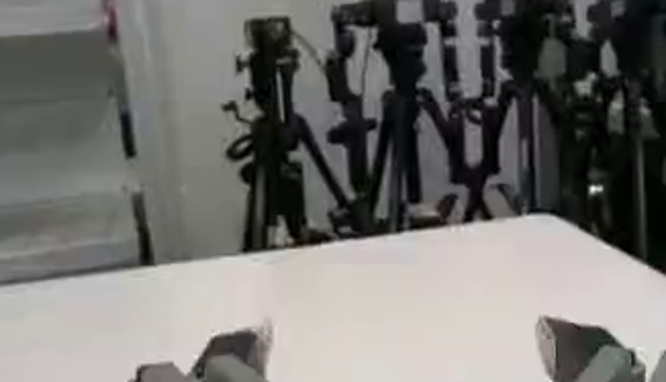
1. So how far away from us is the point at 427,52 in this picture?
1505 mm.
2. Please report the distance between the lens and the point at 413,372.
450 mm.
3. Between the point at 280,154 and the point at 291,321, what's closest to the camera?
The point at 291,321.
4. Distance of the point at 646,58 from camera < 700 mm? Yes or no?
No.
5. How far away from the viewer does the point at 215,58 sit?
1647 mm.
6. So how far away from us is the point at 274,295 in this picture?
618 mm.
